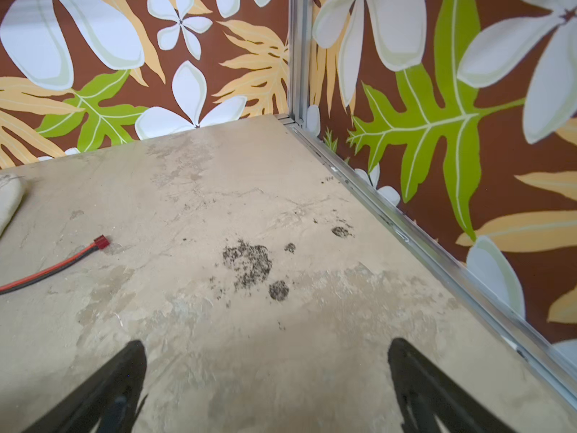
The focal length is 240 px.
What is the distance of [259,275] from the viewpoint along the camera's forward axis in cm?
23.1

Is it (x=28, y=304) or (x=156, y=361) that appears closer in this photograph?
(x=156, y=361)

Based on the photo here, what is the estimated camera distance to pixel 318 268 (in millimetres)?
239

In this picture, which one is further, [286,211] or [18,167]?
[18,167]

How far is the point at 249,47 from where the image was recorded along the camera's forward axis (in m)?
0.455

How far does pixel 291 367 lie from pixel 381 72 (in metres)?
0.344

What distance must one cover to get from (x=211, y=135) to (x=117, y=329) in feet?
1.114

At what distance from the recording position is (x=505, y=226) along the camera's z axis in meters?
0.248

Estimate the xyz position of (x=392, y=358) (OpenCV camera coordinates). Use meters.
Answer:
(0.038, 0.049, 0.094)

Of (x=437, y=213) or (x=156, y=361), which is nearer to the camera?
(x=156, y=361)

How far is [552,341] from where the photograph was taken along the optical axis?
23.7cm

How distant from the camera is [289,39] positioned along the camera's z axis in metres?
0.475

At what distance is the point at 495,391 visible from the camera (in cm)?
17.7

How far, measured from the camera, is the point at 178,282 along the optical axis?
0.223 meters

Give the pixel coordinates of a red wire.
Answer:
[21,281]

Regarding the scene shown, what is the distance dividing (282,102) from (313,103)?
0.069 m

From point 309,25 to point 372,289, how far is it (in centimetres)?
45.2

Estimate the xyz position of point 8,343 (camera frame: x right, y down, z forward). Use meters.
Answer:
(-0.230, 0.097, 0.178)
